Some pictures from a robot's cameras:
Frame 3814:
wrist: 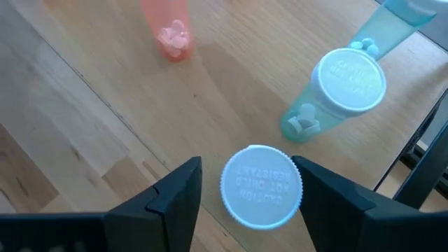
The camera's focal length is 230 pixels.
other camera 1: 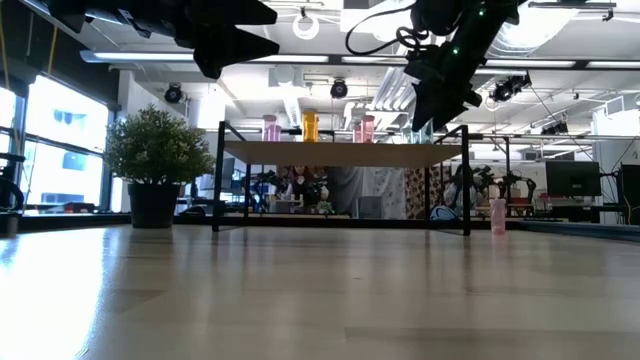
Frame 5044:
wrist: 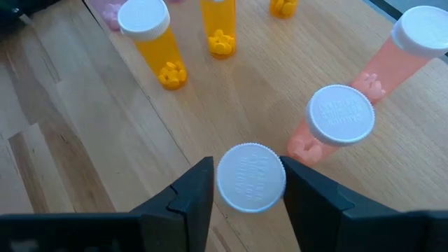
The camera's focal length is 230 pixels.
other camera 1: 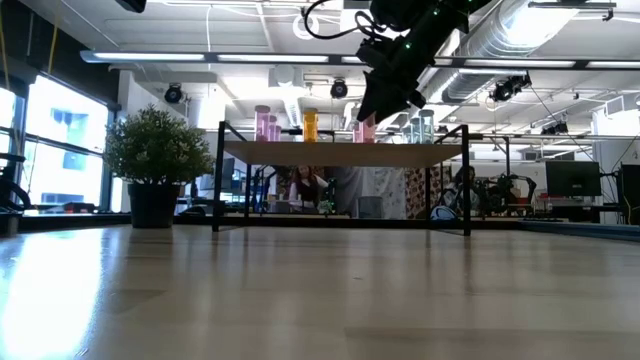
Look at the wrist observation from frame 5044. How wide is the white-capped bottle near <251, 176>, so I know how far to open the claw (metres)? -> That'd be about 0.026 m.
